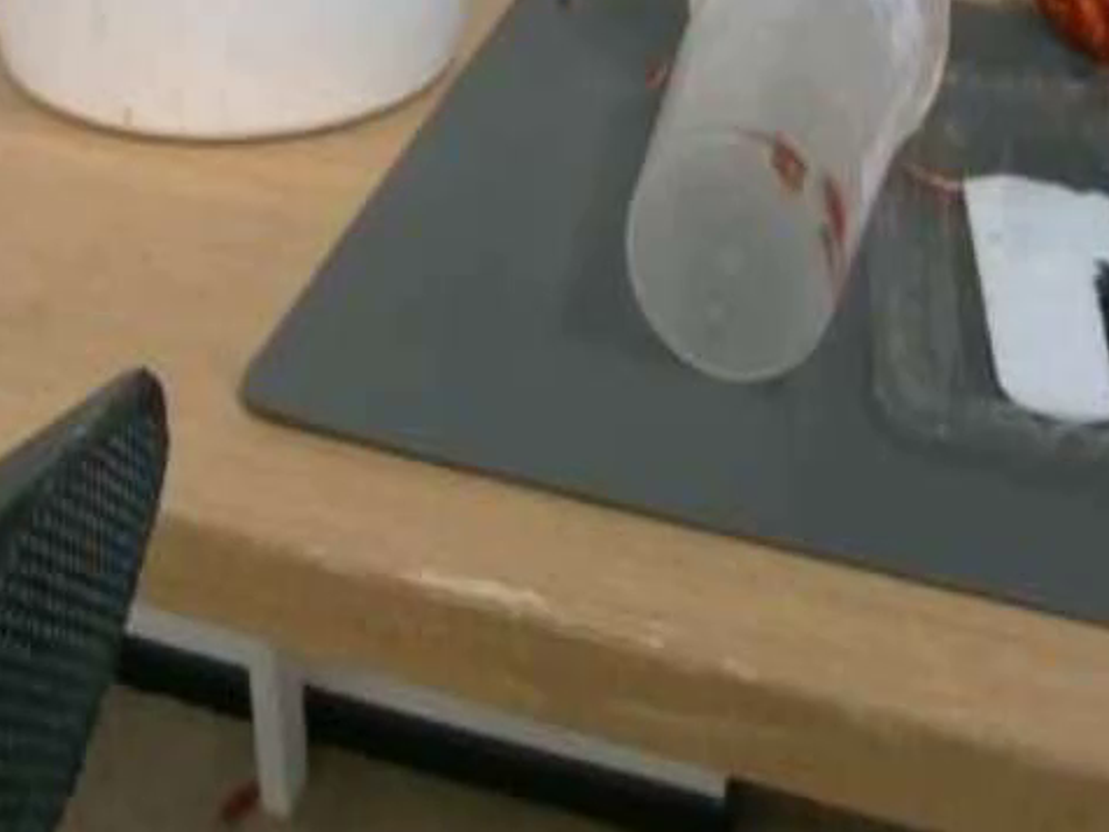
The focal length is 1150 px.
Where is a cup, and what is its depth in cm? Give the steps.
Location: (809, 66)
Opposite edges: (667, 88), (897, 146)
Size in the image = √((897 − 667)² + (146 − 88)²) = 237 px
Physical size ≈ 6.8 cm
Depth = focal length × physical size ÷ size in the image = 1150 × 6.8 ÷ 237 = 33.0 cm
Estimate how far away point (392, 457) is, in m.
0.283
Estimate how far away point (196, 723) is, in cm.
122.6
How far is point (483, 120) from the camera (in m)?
0.443
